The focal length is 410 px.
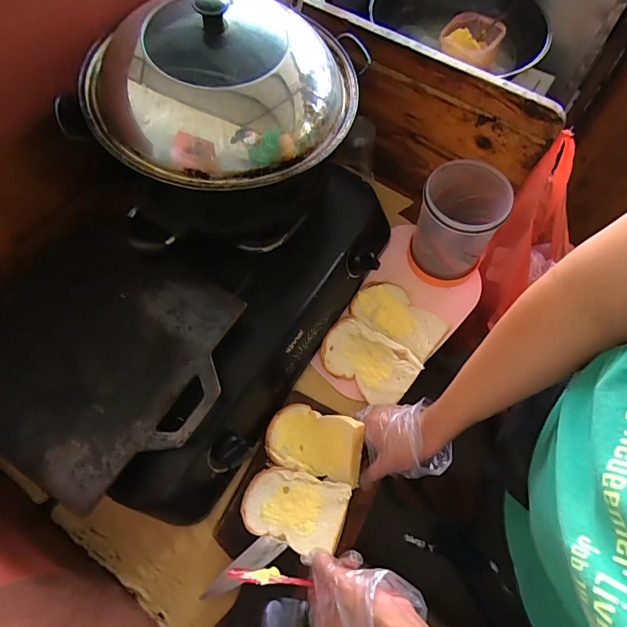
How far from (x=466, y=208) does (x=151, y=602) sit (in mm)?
746

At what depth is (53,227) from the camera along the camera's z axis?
61.9 cm

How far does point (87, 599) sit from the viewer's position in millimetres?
483

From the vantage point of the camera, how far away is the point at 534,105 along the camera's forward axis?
52.3cm

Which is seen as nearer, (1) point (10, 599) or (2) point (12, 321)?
(1) point (10, 599)

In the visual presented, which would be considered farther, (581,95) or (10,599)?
(581,95)

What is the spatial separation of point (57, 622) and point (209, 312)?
35.6 centimetres

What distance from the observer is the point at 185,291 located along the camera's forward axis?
1.792 ft

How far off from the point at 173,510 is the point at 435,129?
2.241ft

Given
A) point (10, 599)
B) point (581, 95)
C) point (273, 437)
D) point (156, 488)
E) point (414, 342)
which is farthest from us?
point (581, 95)

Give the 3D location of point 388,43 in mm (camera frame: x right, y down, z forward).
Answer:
(111, -392, 592)

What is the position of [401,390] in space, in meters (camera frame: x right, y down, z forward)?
(0.135, 0.118, 0.616)

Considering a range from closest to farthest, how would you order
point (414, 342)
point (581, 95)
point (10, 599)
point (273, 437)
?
point (10, 599) < point (273, 437) < point (414, 342) < point (581, 95)

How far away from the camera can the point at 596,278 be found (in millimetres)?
312

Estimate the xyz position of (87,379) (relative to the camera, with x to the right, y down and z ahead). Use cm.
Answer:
(-27.7, 8.2, 51.2)

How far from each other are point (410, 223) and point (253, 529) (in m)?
0.59

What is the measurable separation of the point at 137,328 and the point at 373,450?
0.34 meters

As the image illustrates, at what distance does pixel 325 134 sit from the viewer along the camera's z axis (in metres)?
0.50

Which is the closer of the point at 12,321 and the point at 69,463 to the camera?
the point at 69,463

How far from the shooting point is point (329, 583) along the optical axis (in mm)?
418

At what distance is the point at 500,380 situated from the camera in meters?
0.41

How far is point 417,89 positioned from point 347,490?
588 mm

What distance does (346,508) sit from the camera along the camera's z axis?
19.95 inches
